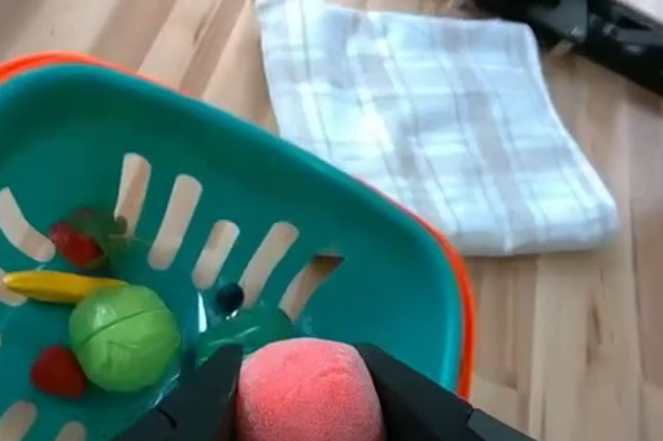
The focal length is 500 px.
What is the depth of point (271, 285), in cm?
27.8
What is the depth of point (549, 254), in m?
0.367
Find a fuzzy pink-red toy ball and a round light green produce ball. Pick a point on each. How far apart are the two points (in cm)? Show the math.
Fuzzy pink-red toy ball: pixel (310, 423), depth ≈ 8.1 cm
Round light green produce ball: pixel (124, 333), depth ≈ 21.9 cm
Gap in the image plane ≈ 6.7 cm
Depth gap = 21.9 − 8.1 = 13.8 cm
Total distance = √(gap in the image plane² + depth gap²) = √(6.7² + 13.8²) = 15.3 cm
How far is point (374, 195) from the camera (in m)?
0.215
